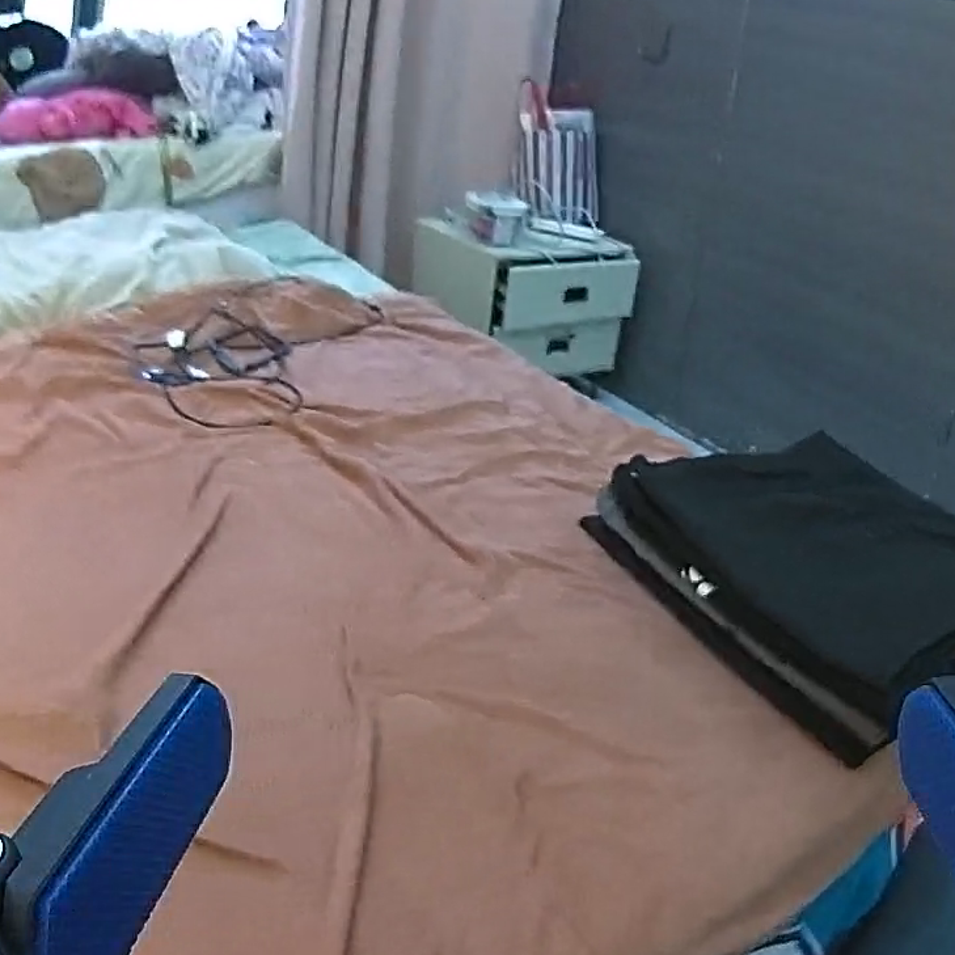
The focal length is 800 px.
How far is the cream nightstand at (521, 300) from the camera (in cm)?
191.0
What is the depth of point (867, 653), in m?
0.494
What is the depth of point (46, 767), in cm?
40.1
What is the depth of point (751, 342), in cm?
172.0
